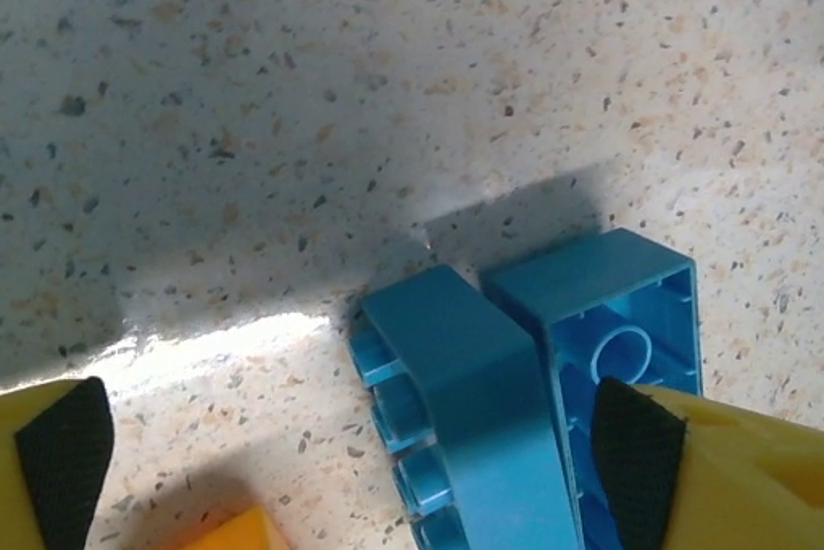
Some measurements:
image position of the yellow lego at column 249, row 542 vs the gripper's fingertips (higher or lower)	lower
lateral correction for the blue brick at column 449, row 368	right
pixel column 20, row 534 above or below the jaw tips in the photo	below
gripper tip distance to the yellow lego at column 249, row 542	44 mm
